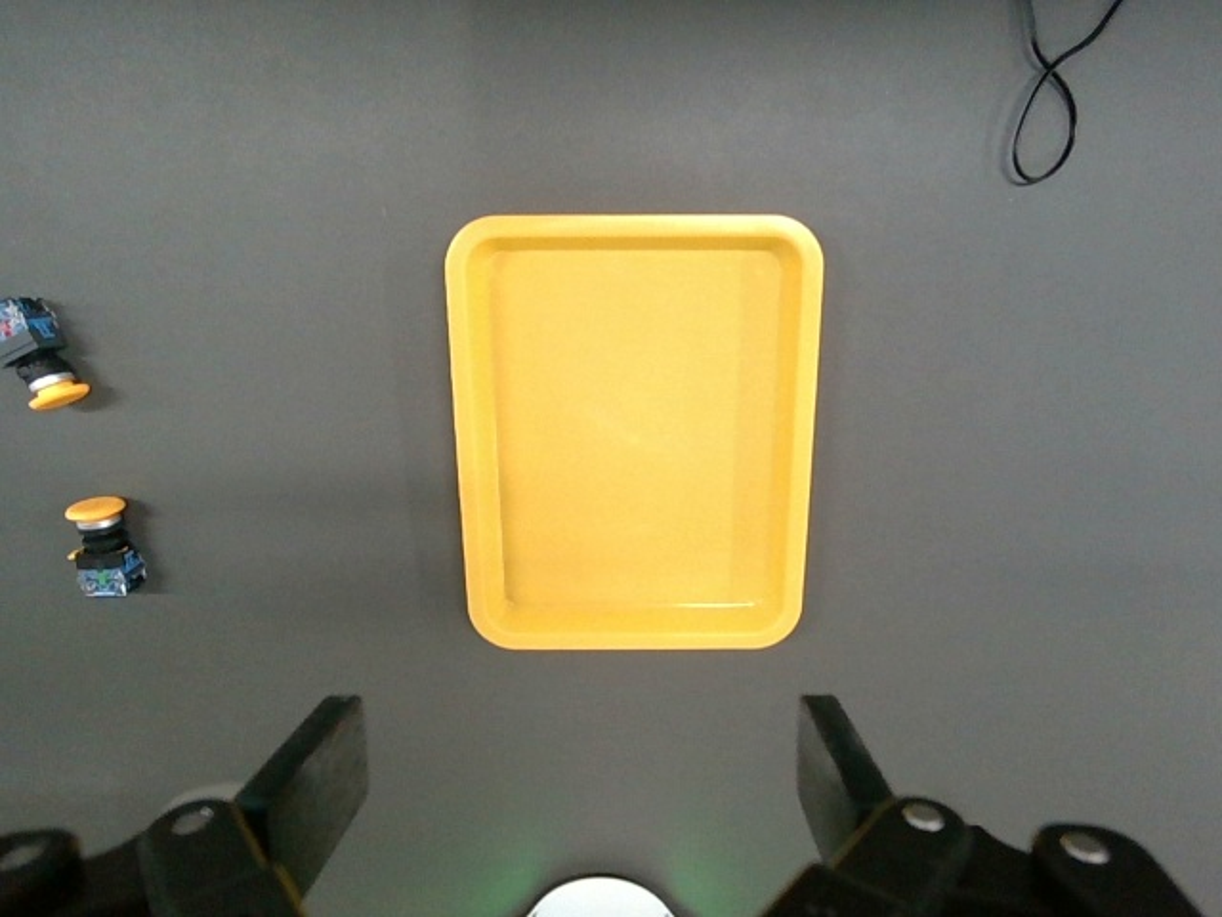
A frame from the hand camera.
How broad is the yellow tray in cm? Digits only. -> 26.6
